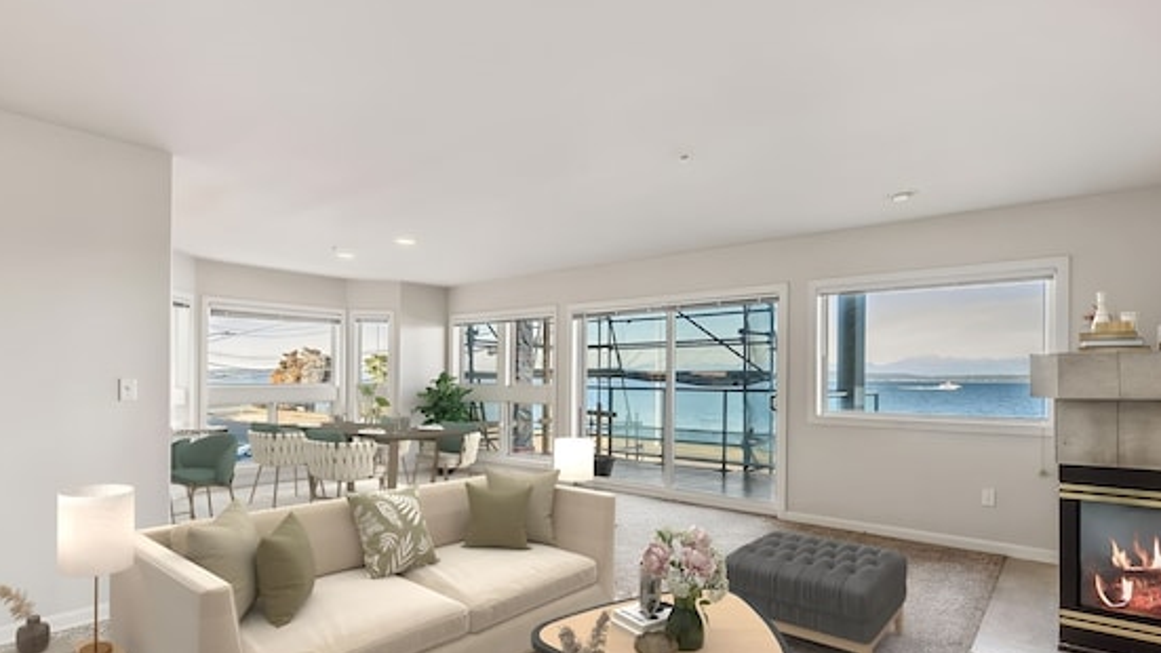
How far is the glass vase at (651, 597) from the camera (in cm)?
218.4
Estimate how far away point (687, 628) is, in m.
2.06
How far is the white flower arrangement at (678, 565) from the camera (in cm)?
204.9
